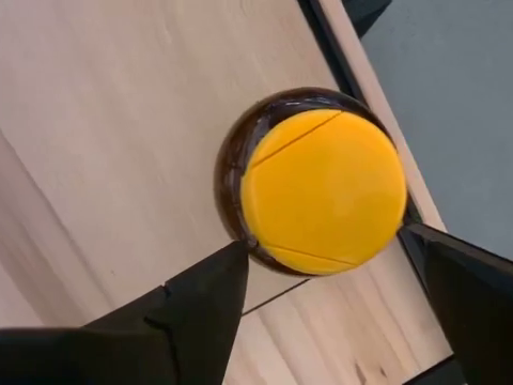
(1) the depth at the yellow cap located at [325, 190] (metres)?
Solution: It's roughly 0.094 m from the lens.
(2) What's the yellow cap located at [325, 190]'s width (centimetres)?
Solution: 4.7 cm or so.
